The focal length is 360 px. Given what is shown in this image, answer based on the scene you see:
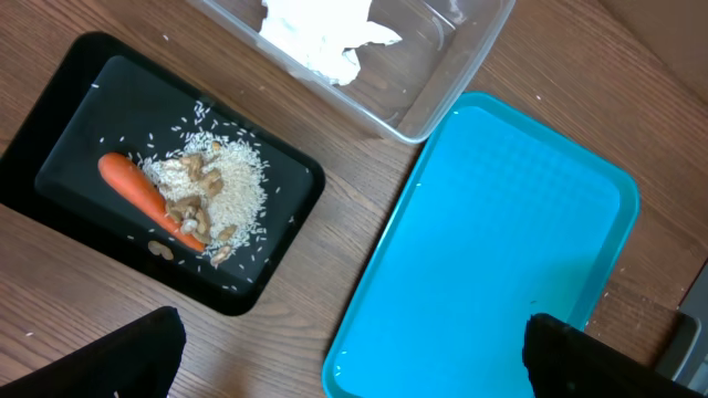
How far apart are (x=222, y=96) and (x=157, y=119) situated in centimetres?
7.2

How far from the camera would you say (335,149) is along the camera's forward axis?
41.5 cm

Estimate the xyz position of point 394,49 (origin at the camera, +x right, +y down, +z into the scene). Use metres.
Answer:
(0.044, -0.175, 0.415)

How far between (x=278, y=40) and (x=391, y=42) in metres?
0.125

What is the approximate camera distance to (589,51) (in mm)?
459

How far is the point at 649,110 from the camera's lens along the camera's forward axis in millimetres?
481

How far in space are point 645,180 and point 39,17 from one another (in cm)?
74.2

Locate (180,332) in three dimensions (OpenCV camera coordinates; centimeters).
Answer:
(-4.7, 3.5, 9.5)

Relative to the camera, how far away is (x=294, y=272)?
0.418m

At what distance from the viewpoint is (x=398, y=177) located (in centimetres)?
42.9

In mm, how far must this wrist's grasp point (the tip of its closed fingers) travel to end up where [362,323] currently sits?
359

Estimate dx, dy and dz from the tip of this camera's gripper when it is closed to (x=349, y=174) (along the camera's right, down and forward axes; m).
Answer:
(-0.008, -0.064, 0.324)

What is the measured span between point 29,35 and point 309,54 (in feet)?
0.911

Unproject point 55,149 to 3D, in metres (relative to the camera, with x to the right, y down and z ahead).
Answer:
(-0.310, -0.052, 0.366)

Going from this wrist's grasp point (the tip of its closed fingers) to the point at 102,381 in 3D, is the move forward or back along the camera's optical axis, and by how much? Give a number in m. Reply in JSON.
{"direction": "back", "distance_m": 0.029}

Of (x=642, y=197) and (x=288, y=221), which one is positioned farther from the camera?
(x=642, y=197)

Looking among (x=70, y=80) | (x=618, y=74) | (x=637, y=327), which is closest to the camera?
(x=70, y=80)

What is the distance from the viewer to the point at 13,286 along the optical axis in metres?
0.372

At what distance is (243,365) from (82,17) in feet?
1.349

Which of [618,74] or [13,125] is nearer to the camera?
[13,125]

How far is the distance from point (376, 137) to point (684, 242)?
0.471 meters

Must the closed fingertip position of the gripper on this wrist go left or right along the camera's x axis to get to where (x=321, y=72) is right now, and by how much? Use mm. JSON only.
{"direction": "left", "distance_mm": 36}

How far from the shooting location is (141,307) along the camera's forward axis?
1.292 feet

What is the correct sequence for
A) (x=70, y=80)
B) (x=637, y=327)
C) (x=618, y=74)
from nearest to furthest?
(x=70, y=80) → (x=618, y=74) → (x=637, y=327)

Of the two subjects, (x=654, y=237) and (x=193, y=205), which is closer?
(x=193, y=205)

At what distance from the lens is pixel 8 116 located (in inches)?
14.07

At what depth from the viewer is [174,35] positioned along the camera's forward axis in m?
0.377
